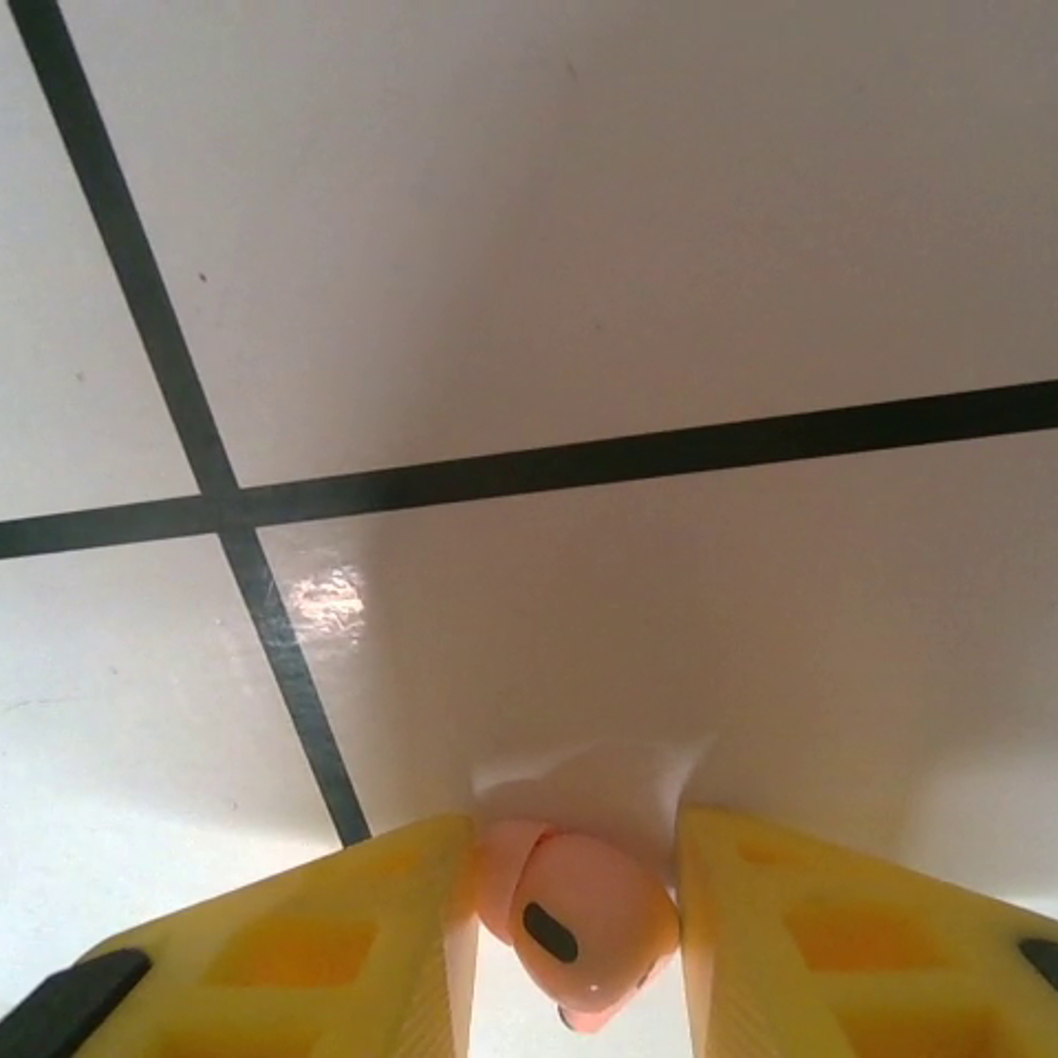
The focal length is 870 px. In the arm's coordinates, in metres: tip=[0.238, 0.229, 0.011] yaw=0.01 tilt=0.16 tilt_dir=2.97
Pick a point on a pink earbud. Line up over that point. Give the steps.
Pink earbud: pixel (589, 920)
Going straight down, the gripper lands at: (576, 859)
Error right in the picture ≈ 0.002 m
Error up in the picture ≈ -0.002 m
Picture right, in the arm's axes = (cos(yaw), sin(yaw)) = (cos(0.01), sin(0.01)) = (1.000, 0.010)
Picture up, in the arm's axes = (-sin(yaw), cos(yaw)) = (-0.010, 1.000)
Move = error right × picture right + error up × picture up = 0.002 × (1.000, 0.010) + (-0.002) × (-0.010, 1.000) = (0.002, -0.002) m
New position = tip + move = (0.238, 0.229) + (0.002, -0.002) = (0.240, 0.227) m
Length of the move = √(0.002² + (-0.002)²) = 0.003 m
Already lined up (within 0.02 m)? 0.003 < 0.02, so yes
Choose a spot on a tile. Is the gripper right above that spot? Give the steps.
Tile: pixel (7, 391)
Going straight down, the gripper lands at: (576, 859)
Error right in the picture ≈ -0.050 m
Error up in the picture ≈ 0.052 m
Picture right, in the arm's axes = (cos(yaw), sin(yaw)) = (cos(0.01), sin(0.01)) = (1.000, 0.010)
Picture up, in the arm's axes = (-sin(yaw), cos(yaw)) = (-0.010, 1.000)
Move = error right × picture right + error up × picture up = -0.050 × (1.000, 0.010) + 0.052 × (-0.010, 1.000) = (-0.051, 0.051) m
New position = tip + move = (0.238, 0.229) + (-0.051, 0.051) = (0.187, 0.280) m
Length of the move = √((-0.051)² + 0.051²) = 0.072 m
Lined up (within 0.02 m)? 0.072 ≥ 0.02, so no
